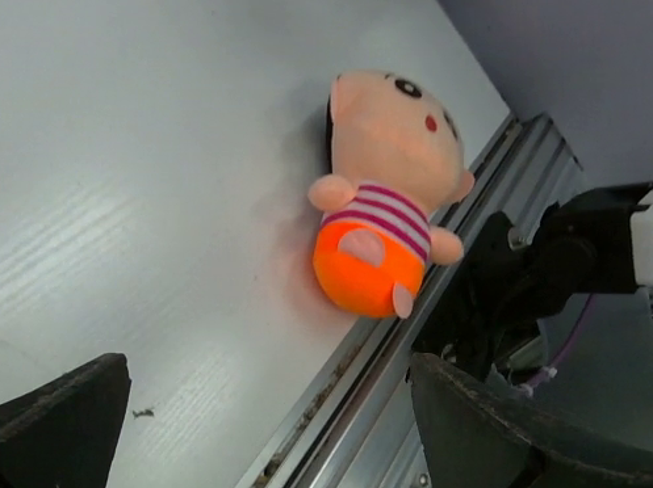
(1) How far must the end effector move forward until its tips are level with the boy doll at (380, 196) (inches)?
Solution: Depth-wise, along the approach, the boy doll at (380, 196) lies in front of the fingers by 7.3 inches.
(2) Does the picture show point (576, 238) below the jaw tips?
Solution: No.
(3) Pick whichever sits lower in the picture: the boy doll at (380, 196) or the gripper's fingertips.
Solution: In the picture, the gripper's fingertips appear lower than the boy doll at (380, 196).
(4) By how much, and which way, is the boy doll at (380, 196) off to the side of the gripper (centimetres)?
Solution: For the fingers to line up with the boy doll at (380, 196), the hand should shift 6.6 centimetres to the right.
